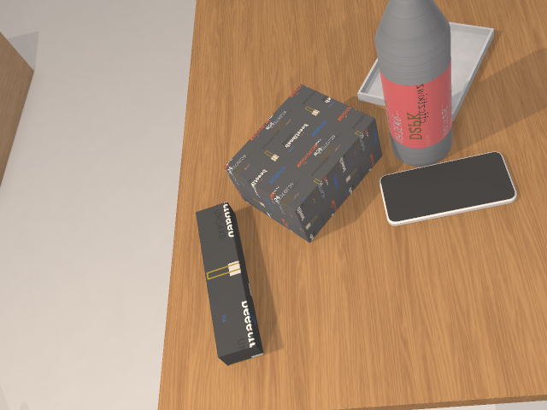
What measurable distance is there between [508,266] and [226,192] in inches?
14.49

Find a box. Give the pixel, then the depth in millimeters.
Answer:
(228, 285), 666 millimeters

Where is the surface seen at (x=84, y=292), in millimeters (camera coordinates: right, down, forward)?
(-574, 266, 1731)

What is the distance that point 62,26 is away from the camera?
2498 millimetres

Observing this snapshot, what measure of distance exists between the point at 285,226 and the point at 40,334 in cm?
125.1

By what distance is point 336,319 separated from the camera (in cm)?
64.7

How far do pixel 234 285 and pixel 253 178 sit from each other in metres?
0.128

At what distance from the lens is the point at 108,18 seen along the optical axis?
244.0 centimetres

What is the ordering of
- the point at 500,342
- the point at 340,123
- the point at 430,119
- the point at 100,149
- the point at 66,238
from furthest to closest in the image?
the point at 100,149 → the point at 66,238 → the point at 340,123 → the point at 430,119 → the point at 500,342

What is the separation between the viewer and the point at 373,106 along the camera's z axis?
79.1 centimetres

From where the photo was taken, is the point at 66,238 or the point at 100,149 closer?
the point at 66,238

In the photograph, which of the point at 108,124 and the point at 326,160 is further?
the point at 108,124

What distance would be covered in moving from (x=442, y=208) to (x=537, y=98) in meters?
0.203

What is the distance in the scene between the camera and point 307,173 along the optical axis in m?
0.664

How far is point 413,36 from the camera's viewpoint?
55.3 centimetres

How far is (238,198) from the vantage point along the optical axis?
2.531ft

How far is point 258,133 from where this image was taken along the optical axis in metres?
0.716

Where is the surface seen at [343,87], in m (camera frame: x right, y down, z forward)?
(0.101, -0.170, 0.824)

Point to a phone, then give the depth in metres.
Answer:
(447, 189), 0.685 metres
